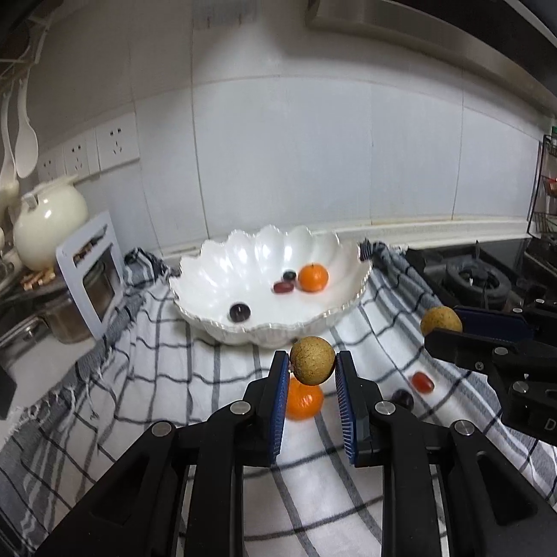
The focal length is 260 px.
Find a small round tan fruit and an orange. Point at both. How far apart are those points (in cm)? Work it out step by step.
Small round tan fruit: at (311, 356), depth ≈ 11.2 cm
Orange: at (313, 277), depth ≈ 39.6 cm
Difference across the image ≈ 4.9 cm
Depth difference = 39.6 - 11.2 = 28.4 cm
Total distance = √(difference across the image² + depth difference²) = √(4.9² + 28.4²) = 28.8 cm
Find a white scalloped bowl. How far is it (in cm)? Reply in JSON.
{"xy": [240, 269], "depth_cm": 44.5}
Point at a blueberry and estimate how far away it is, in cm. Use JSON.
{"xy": [240, 312], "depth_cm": 34.3}
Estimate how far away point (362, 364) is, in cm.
29.6
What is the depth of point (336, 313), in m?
0.276
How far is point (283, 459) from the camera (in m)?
0.201
